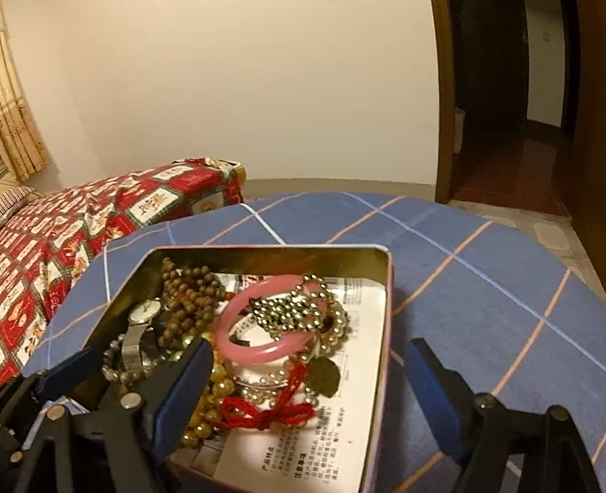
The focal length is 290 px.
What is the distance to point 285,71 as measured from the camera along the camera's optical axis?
110.9cm

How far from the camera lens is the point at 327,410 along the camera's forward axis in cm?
14.3

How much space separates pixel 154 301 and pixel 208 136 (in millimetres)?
1442

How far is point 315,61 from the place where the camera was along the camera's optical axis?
104.2 cm

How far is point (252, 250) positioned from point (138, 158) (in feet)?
6.344

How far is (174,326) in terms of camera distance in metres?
0.167

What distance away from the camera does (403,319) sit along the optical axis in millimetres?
181

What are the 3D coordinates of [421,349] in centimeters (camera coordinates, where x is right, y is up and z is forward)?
(4.5, -3.8, 9.7)

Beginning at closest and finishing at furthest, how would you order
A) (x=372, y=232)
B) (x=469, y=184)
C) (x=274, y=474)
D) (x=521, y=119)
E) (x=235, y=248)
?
(x=274, y=474) < (x=235, y=248) < (x=372, y=232) < (x=469, y=184) < (x=521, y=119)

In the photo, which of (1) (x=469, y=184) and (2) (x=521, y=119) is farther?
(2) (x=521, y=119)

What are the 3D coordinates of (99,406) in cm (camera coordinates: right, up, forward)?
(-15.4, -11.6, 15.1)

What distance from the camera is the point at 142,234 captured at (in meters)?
0.325

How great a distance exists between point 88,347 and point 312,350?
15.8cm

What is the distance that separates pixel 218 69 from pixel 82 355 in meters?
1.407

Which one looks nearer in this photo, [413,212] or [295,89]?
[413,212]

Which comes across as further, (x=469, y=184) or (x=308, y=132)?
(x=469, y=184)

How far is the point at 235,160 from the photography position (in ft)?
4.915

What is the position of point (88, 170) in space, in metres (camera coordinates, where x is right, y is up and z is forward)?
(-1.690, 0.632, 1.767)

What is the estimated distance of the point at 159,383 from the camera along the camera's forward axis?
3.04 inches

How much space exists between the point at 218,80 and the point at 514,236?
1416 mm

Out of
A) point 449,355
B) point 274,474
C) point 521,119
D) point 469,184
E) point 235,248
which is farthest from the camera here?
point 521,119

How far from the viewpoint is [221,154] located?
58.96 inches

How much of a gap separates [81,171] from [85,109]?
50.2 centimetres
